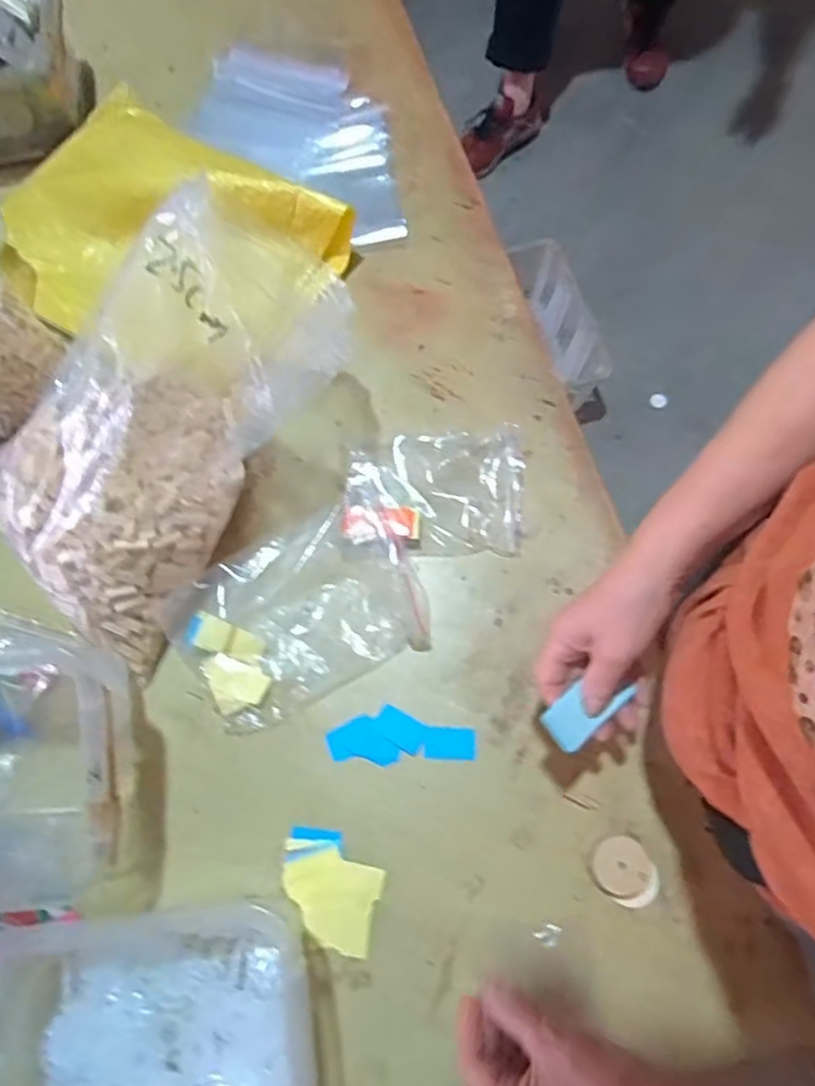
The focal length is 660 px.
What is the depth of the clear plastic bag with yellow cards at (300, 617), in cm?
59.2
